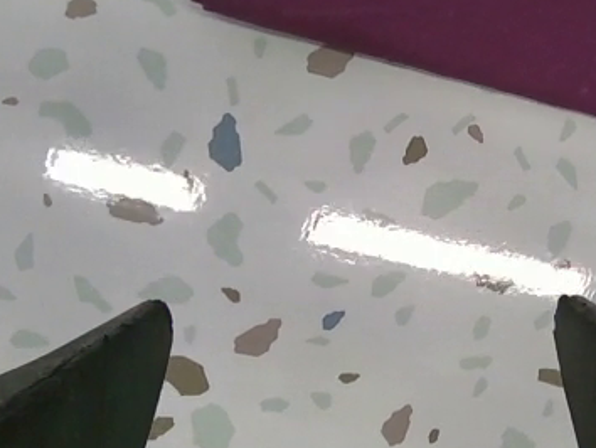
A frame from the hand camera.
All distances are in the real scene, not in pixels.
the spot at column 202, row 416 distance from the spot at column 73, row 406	189mm.
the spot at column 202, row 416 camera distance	290mm.
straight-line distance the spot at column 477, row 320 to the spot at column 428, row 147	79mm.
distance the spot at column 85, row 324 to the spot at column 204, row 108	100mm.
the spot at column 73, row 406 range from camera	110mm.
